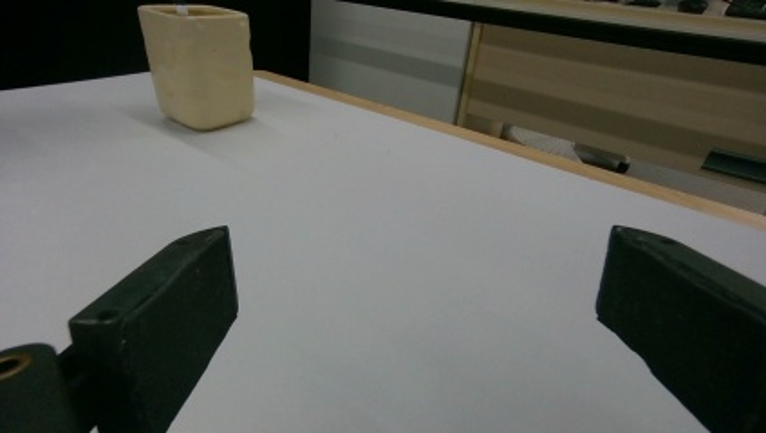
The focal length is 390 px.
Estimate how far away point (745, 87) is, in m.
1.06
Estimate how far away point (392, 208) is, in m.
0.31
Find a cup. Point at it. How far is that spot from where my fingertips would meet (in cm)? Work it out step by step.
Where the fingertips would meet: pixel (413, 239), depth ≈ 11.2 cm
Cup: pixel (199, 67), depth ≈ 37.1 cm
Ahead = object depth - fingertip depth = 37.1 - 11.2 = 25.9 cm
Right of the fingertips ≈ -18.2 cm
Down from the fingertips ≈ -14.8 cm
Straight-line distance = √(ahead² + right² + down²) = √(25.9² + (-18.2)² + (-14.8)²) = 34.9 cm
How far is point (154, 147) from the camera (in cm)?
36.7
